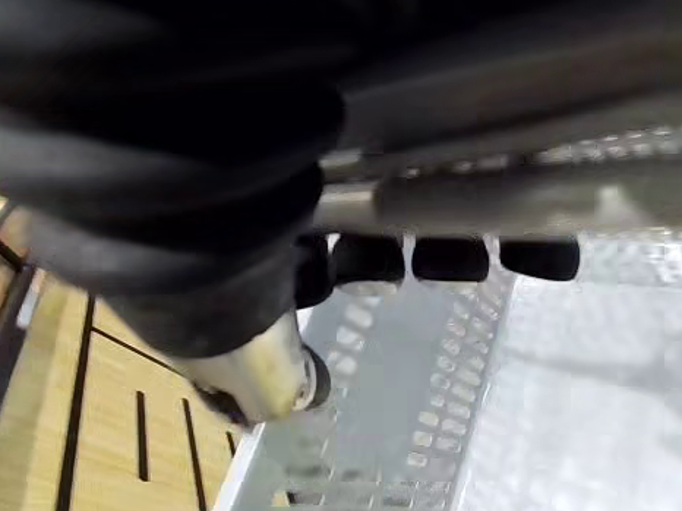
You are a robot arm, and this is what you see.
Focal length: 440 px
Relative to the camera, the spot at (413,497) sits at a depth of 26.2 cm.
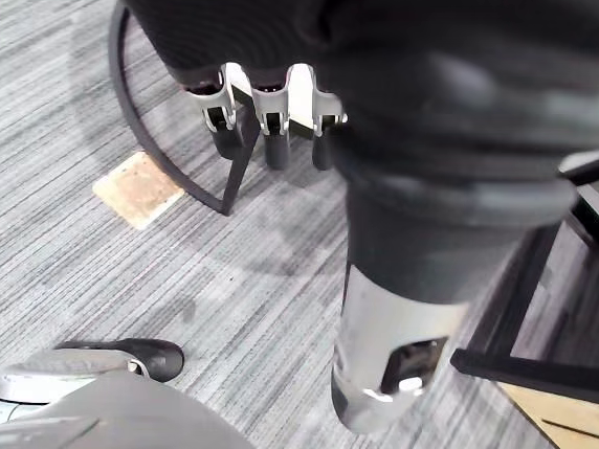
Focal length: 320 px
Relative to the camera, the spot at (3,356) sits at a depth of 47.6 cm.
